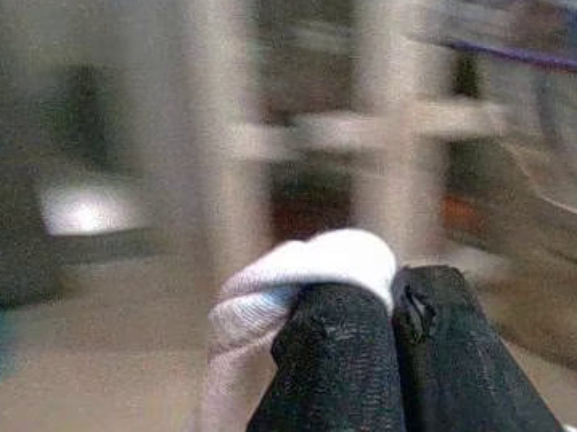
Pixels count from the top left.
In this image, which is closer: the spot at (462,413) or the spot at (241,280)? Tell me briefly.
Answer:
The spot at (462,413), it seems.
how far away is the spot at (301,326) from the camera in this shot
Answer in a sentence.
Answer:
The depth is 7.4cm.
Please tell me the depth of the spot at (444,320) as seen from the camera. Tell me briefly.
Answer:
Approximately 7.8cm.
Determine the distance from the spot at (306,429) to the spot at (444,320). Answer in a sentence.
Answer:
The distance is about 2.6cm.
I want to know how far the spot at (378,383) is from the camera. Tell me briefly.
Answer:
Somewhere near 6.4cm.
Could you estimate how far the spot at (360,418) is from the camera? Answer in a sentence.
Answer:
I'd say 6.0cm.
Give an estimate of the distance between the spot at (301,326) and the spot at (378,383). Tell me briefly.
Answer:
1.3cm or so.
